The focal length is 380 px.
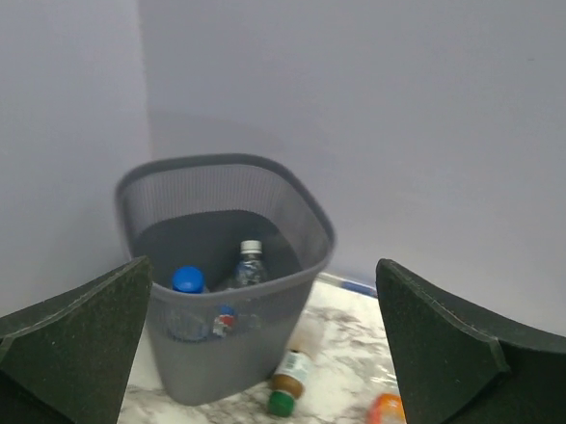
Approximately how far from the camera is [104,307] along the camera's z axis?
0.355ft

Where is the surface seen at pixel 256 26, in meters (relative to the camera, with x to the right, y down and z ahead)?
(-0.038, -0.272, 0.557)

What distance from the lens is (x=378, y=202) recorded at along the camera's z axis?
689mm

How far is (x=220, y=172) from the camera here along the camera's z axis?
56.6cm

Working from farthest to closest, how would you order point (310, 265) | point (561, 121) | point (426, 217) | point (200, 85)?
point (426, 217)
point (200, 85)
point (561, 121)
point (310, 265)

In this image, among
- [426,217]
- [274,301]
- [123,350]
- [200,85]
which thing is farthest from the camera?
[426,217]

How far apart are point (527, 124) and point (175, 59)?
1.791ft

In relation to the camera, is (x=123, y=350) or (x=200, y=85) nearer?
(x=123, y=350)

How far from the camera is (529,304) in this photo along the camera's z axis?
73.9cm

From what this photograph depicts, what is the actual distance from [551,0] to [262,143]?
439mm

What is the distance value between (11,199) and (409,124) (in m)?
0.550

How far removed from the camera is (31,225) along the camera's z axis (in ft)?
1.561

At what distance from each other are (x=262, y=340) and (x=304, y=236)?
0.487 ft

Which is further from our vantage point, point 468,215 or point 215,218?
point 468,215

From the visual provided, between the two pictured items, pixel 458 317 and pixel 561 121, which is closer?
pixel 458 317

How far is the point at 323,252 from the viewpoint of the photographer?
1.489 feet

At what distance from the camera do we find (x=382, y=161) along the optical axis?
25.12 inches

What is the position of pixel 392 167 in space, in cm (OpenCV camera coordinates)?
(18.5, -7.6, 63.9)

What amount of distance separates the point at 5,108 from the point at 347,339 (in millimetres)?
615

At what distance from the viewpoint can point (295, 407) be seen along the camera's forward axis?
1.911 feet

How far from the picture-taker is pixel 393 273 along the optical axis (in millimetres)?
129

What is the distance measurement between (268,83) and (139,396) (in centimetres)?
52.2

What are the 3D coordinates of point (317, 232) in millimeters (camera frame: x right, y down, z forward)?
(44, 26, 483)
